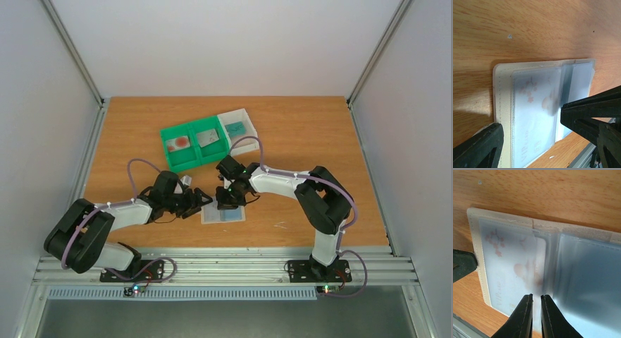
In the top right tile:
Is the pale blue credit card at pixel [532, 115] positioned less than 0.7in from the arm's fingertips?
no
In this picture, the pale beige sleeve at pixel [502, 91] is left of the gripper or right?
The pale beige sleeve at pixel [502, 91]? left.
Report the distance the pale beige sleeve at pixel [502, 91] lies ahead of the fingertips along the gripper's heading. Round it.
That'd be 1cm.
